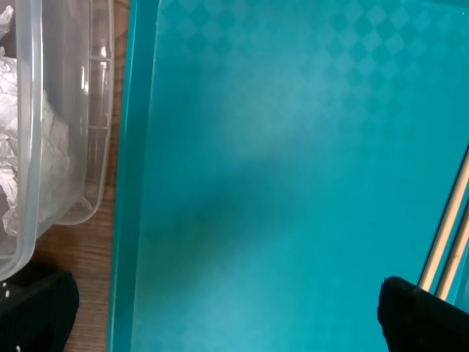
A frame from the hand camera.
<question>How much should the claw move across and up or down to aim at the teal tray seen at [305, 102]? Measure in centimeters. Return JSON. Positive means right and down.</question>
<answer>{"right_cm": 5.6, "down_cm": -1.9}</answer>
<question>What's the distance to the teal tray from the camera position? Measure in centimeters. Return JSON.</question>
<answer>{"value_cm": 23.3}</answer>
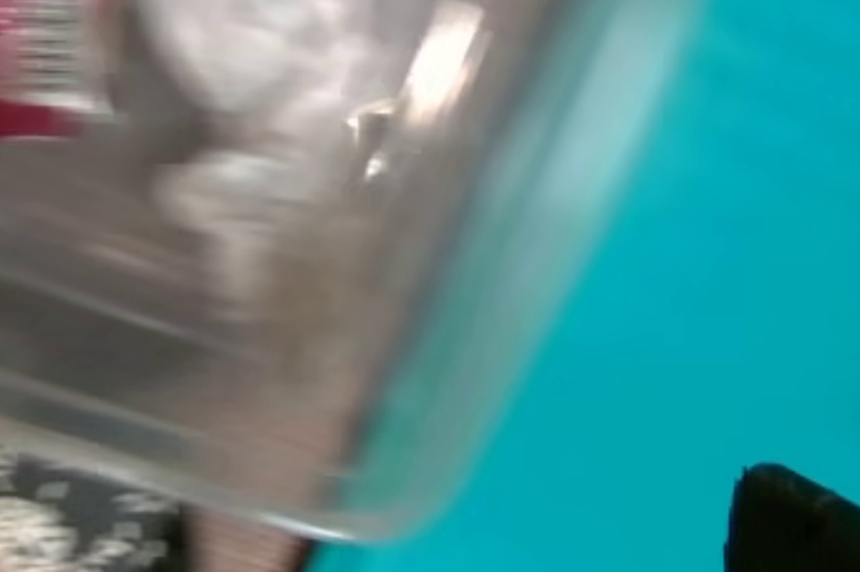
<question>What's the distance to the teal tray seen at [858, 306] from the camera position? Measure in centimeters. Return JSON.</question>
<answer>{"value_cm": 26.0}</answer>
